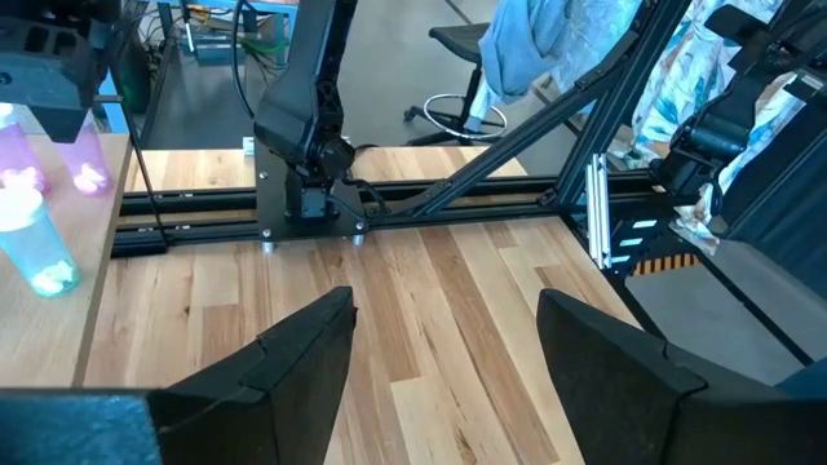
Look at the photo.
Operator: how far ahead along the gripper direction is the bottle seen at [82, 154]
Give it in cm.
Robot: Roughly 19.5 centimeters.
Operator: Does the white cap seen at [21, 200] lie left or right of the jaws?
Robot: Left.
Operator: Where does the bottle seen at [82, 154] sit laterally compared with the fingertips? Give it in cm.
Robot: Left: 24.5 centimeters.
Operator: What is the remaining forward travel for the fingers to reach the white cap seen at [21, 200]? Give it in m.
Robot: Roughly 0.105 meters.
